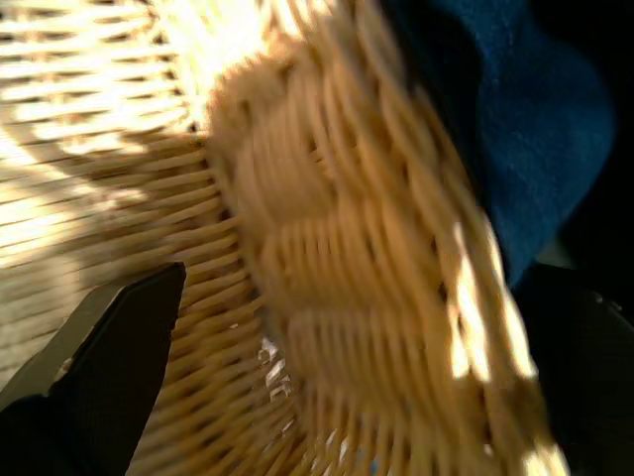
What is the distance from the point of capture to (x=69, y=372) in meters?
0.07

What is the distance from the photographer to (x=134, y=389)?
82 millimetres

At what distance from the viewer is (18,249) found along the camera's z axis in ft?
0.34

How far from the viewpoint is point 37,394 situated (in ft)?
0.20

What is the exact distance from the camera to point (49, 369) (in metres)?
0.06

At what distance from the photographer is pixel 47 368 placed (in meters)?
0.07

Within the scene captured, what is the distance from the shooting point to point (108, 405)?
0.07 metres

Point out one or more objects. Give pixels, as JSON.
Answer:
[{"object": "navy garment", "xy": [535, 110]}]
